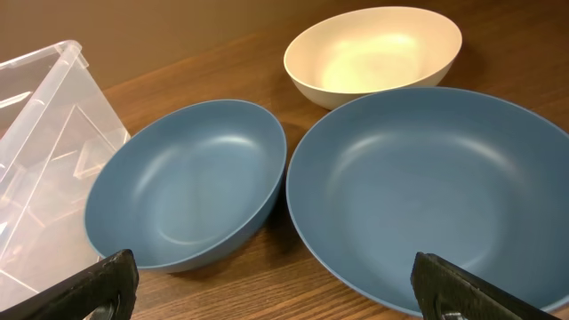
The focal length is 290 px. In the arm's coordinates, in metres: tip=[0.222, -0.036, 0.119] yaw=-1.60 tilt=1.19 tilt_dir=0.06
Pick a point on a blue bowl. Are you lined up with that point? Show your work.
Blue bowl: at (182, 196)
Where the gripper would land if it went straight down: below the image
Offset right in the image ≈ -0.141 m
Offset up in the image ≈ 0.143 m
Image right, in the arm's axes = (cos(yaw), sin(yaw)) = (cos(-1.60), sin(-1.60)) = (-0.029, -1.000)
Image up, in the arm's axes = (-sin(yaw), cos(yaw)) = (1.000, -0.029)
Move = offset right × image right + offset up × image up = -0.141 × (-0.029, -1.000) + 0.143 × (1.000, -0.029) = (0.147, 0.137) m
Target = tip + move = (0.222, -0.036) + (0.147, 0.137) = (0.369, 0.101) m
Distance to move = √(0.147² + 0.137²) = 0.201 m
Lined up (within 0.02 m)? 0.201 ≥ 0.02, so no
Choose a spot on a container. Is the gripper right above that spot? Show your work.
Container: at (64, 133)
Where the gripper would land if it went straight down: below the image
Offset right in the image ≈ -0.229 m
Offset up in the image ≈ 0.166 m
Image right, in the arm's axes = (cos(yaw), sin(yaw)) = (cos(-1.60), sin(-1.60)) = (-0.029, -1.000)
Image up, in the arm's axes = (-sin(yaw), cos(yaw)) = (1.000, -0.029)
Move = offset right × image right + offset up × image up = -0.229 × (-0.029, -1.000) + 0.166 × (1.000, -0.029) = (0.173, 0.224) m
Target = tip + move = (0.222, -0.036) + (0.173, 0.224) = (0.395, 0.188) m
Distance to move = √(0.173² + 0.224²) = 0.283 m
Lined up (within 0.02 m)? 0.283 ≥ 0.02, so no
